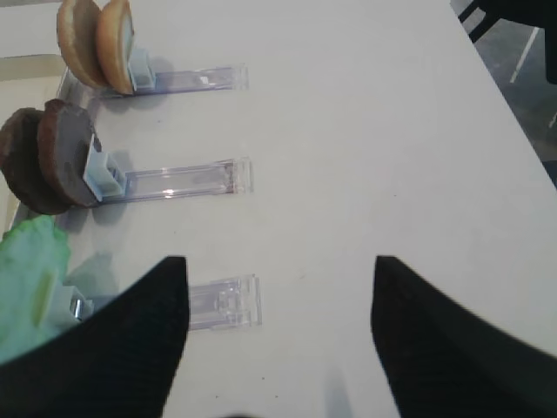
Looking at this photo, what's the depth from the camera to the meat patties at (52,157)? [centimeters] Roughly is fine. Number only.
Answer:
32
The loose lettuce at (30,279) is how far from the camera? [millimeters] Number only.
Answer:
281
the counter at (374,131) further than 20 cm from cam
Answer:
Yep
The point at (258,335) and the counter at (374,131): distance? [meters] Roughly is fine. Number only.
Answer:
0.24
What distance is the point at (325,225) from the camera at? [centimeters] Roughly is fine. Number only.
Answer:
37
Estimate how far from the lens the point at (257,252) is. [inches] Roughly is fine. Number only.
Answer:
14
